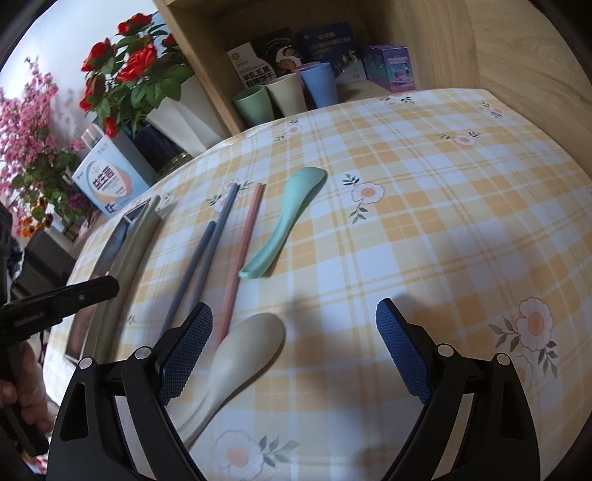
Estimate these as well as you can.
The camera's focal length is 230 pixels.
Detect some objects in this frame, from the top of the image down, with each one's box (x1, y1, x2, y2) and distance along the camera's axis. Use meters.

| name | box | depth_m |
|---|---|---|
| purple box | [360, 44, 415, 92] | 0.351 |
| blue cup | [298, 63, 339, 108] | 0.370 |
| beige cup | [265, 73, 307, 117] | 0.378 |
| green cup | [232, 85, 275, 127] | 0.376 |
| light blue box | [72, 134, 155, 216] | 0.509 |
| teal spoon | [239, 167, 327, 279] | 0.212 |
| pink chopstick | [219, 183, 264, 343] | 0.184 |
| beige spoon | [177, 313, 285, 448] | 0.131 |

